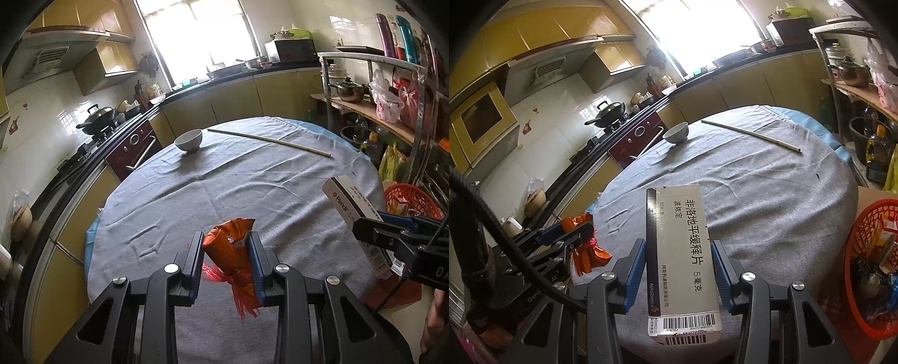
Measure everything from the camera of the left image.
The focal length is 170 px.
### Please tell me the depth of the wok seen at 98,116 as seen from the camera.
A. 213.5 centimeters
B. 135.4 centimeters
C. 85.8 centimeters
C

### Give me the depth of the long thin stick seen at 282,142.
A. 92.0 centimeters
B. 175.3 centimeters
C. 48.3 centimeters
C

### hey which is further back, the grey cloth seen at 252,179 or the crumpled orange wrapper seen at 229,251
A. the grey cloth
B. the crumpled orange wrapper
A

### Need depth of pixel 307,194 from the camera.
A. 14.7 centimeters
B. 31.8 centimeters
B

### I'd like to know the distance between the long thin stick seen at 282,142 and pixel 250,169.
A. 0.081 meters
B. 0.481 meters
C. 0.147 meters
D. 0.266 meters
C

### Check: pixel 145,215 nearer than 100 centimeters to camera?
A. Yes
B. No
A

